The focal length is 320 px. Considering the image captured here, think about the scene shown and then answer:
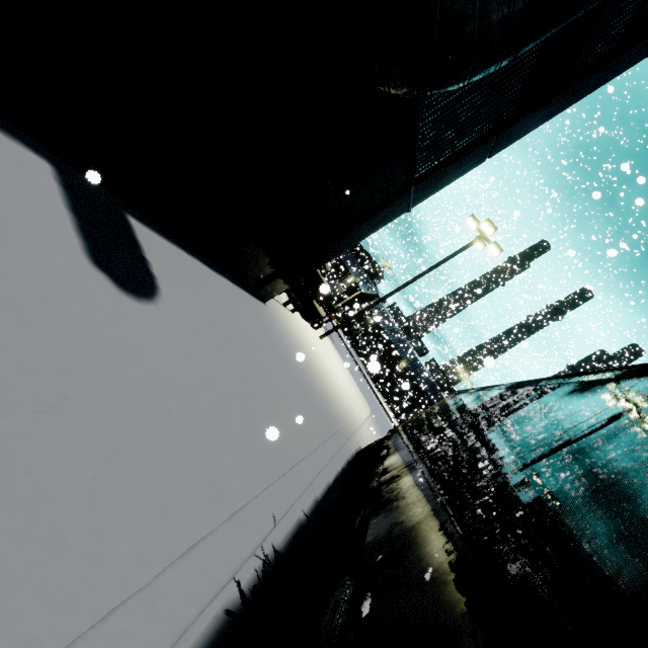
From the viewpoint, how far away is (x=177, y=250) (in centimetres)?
550

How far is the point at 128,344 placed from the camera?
296 cm

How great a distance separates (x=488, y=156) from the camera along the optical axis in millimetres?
8828

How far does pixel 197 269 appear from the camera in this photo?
586cm

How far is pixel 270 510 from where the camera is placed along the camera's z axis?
3459 mm

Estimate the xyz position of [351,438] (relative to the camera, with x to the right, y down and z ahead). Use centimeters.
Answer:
(92, 381, 1075)

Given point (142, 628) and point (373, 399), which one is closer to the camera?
point (142, 628)

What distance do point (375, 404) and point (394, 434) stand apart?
2032cm

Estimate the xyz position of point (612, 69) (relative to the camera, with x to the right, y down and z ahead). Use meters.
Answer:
(7.24, -6.40, 8.15)

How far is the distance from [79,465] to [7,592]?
2.16ft

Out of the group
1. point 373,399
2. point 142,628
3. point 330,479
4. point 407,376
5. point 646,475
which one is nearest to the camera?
point 646,475

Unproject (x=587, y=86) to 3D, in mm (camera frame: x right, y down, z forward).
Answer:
(6729, -6057, 8266)

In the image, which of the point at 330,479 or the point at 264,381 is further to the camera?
the point at 330,479

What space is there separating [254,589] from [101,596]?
1.71 m

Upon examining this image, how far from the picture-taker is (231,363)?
481cm

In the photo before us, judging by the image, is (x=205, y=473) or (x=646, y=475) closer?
(x=646, y=475)

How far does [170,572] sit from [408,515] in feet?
5.52

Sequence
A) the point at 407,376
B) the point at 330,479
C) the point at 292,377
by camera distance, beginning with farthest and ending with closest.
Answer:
the point at 407,376
the point at 292,377
the point at 330,479

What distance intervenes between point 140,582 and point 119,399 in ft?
4.03

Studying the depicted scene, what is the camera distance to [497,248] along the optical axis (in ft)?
51.5

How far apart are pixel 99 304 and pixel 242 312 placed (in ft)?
12.9

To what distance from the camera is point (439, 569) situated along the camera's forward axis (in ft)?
5.13

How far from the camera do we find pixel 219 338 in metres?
4.96
